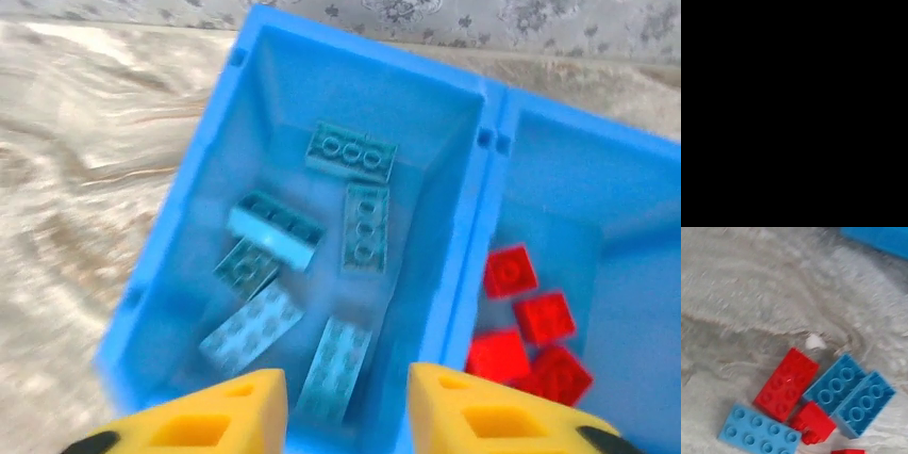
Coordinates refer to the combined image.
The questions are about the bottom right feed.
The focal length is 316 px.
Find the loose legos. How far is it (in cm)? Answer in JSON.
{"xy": [813, 419], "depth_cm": 26.6}
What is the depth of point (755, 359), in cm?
30.0
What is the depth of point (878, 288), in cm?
36.9
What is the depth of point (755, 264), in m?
0.33
